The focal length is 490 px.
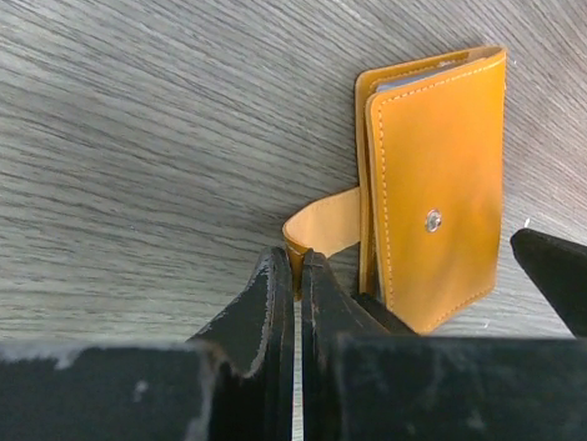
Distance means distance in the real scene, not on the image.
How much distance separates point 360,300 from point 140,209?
92 millimetres

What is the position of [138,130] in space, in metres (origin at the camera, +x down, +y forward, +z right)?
(-0.023, 0.124, -0.039)

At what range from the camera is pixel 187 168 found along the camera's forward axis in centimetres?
13.5

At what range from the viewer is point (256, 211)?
0.154 m

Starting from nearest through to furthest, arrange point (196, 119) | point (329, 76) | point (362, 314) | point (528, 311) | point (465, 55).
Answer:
point (362, 314)
point (196, 119)
point (329, 76)
point (465, 55)
point (528, 311)

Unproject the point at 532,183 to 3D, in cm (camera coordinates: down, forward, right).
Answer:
(-2.0, 25.6, 12.7)

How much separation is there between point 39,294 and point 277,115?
0.263 feet

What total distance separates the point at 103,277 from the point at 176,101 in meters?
0.050

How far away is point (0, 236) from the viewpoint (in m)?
0.113

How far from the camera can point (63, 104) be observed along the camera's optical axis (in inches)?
4.38

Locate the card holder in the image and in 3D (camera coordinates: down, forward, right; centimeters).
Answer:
[436, 215], at (-0.2, 18.0, 5.3)

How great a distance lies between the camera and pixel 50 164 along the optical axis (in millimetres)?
114

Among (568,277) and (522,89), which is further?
(522,89)

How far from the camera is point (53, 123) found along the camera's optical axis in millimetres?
111

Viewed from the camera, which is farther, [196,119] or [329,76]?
[329,76]

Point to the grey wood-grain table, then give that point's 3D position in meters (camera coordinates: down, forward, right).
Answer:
(93, 90), at (-0.030, 0.114, -0.047)

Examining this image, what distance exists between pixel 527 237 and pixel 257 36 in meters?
0.149

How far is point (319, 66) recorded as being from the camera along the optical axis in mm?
150

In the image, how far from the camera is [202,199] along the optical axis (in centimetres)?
14.1
